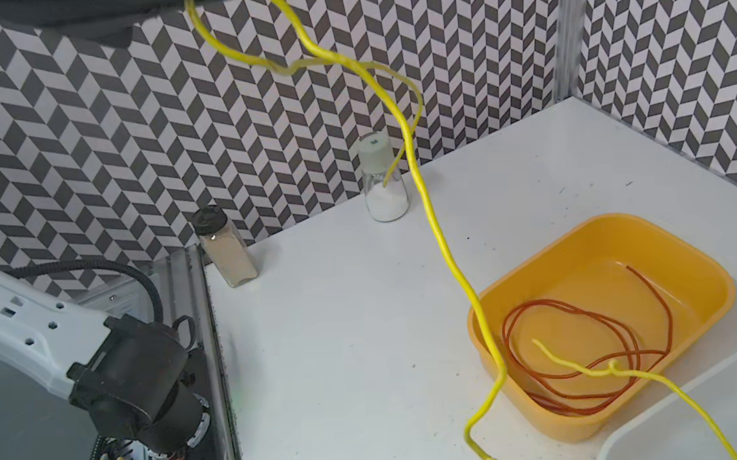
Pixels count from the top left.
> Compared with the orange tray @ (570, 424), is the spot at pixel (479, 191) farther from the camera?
yes
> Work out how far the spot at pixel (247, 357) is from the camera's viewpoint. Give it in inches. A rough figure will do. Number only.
23
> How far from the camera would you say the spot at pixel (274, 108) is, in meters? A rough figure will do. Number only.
0.67
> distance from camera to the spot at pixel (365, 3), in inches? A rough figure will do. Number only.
25
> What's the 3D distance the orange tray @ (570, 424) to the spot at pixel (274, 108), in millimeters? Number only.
549
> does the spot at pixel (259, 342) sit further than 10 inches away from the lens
yes
